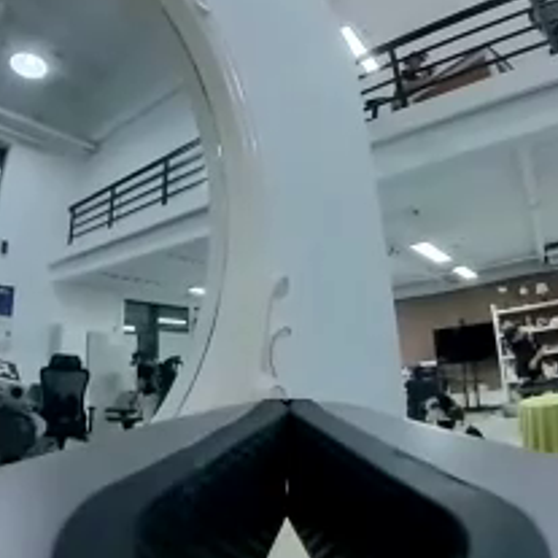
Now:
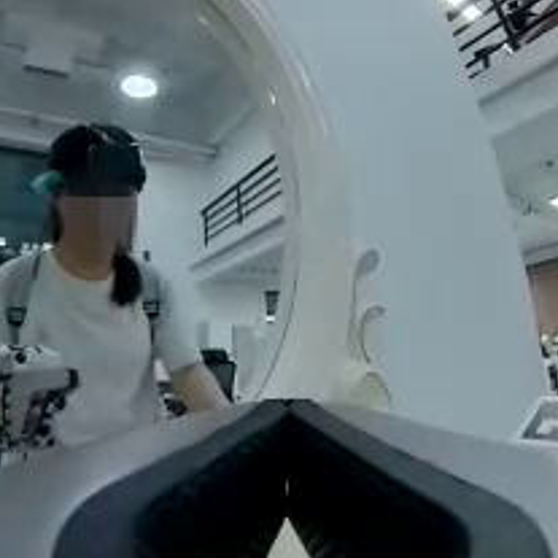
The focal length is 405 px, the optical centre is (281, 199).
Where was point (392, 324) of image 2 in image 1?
[293, 345]
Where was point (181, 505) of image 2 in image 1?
on the gripper
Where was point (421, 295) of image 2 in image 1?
[316, 318]
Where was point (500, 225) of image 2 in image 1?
[378, 261]
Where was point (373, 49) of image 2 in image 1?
[297, 93]
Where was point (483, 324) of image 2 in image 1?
[360, 349]
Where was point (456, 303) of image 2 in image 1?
[341, 328]
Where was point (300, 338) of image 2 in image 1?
[221, 349]
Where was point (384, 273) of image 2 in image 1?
[292, 296]
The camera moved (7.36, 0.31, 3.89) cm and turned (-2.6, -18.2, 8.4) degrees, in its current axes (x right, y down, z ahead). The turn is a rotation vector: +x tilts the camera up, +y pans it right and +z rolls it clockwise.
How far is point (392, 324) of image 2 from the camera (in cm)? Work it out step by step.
Match in image 1: (293, 345)
Lens distortion: too large to triangulate
Depth ≈ 44.7 cm
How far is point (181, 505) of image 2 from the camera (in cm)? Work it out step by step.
Match in image 1: it moves with the camera, so can't triangulate
Depth ≈ 6.2 cm
